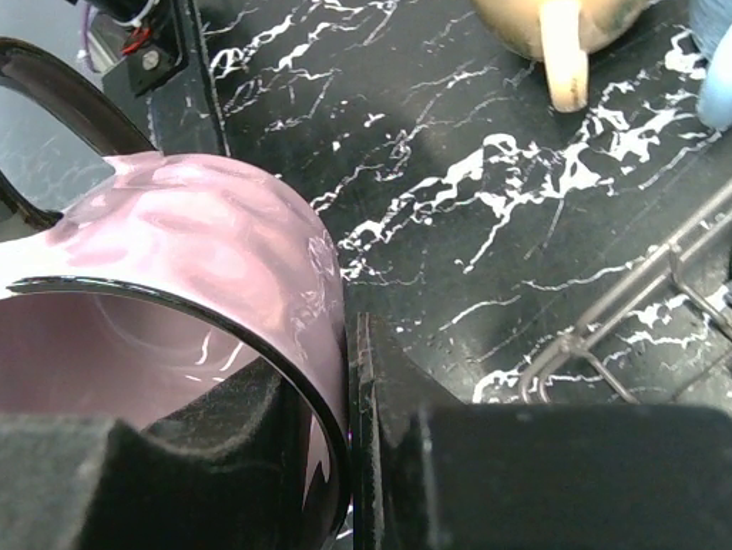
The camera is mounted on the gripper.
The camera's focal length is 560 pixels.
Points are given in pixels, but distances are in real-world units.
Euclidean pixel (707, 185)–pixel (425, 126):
6.8 inches
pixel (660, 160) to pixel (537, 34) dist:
3.8 inches
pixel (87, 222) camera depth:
4.1 inches
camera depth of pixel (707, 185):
11.5 inches
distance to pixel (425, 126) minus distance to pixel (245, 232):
10.4 inches
